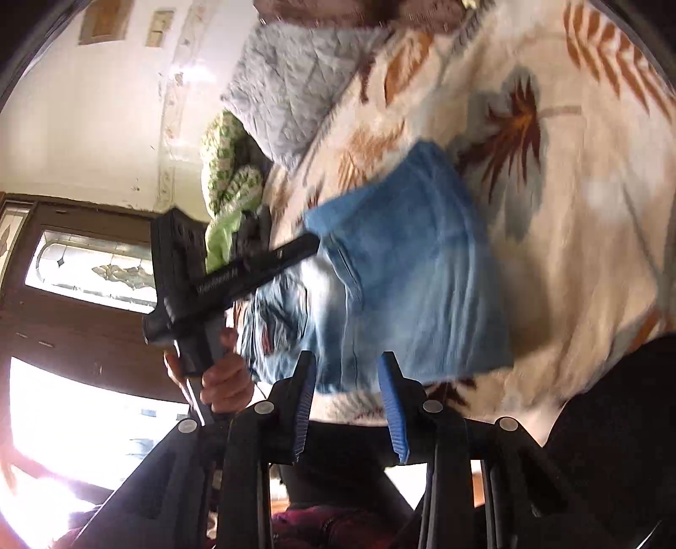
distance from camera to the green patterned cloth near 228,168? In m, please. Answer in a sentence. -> The green patterned cloth near 228,168 has a depth from the camera of 0.737 m.
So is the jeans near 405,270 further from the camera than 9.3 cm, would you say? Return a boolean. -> True
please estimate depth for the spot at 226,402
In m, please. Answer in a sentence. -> The camera sees the spot at 226,402 at a depth of 0.208 m.
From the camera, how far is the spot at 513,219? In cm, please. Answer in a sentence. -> The spot at 513,219 appears at a camera distance of 13.9 cm.
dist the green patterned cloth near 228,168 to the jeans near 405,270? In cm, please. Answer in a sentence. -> From the green patterned cloth near 228,168 to the jeans near 405,270 it is 79.0 cm.
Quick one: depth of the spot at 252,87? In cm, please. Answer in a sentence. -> The camera is separated from the spot at 252,87 by 49.1 cm.
